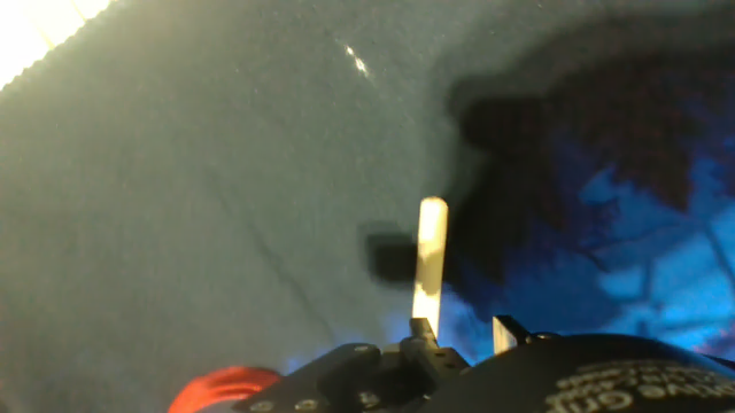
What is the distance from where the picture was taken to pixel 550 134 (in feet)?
0.935

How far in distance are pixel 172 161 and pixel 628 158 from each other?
10.04 inches

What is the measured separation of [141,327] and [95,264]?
1.86 inches

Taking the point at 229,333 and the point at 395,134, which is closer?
the point at 395,134

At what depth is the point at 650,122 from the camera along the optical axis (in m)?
0.281

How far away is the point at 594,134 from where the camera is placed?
0.284m

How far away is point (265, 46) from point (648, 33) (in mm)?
201

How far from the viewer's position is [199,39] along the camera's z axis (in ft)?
0.924

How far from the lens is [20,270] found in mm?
317

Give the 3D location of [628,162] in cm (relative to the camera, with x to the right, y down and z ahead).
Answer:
(14.0, -2.6, 28.7)

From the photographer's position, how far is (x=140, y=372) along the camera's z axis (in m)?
0.329

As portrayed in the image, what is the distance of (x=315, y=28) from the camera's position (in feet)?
0.911

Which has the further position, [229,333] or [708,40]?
[229,333]

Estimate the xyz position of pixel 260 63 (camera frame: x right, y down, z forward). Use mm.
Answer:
(-62, -79, 283)

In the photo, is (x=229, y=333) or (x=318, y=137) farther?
(x=229, y=333)

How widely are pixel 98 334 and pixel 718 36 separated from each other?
392 mm

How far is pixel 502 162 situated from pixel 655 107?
0.277 ft

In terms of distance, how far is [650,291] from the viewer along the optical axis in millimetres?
302

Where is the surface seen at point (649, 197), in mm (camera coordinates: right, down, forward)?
(153, -6, 290)

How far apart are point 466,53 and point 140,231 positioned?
0.213 metres

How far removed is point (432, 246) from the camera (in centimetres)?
29.8
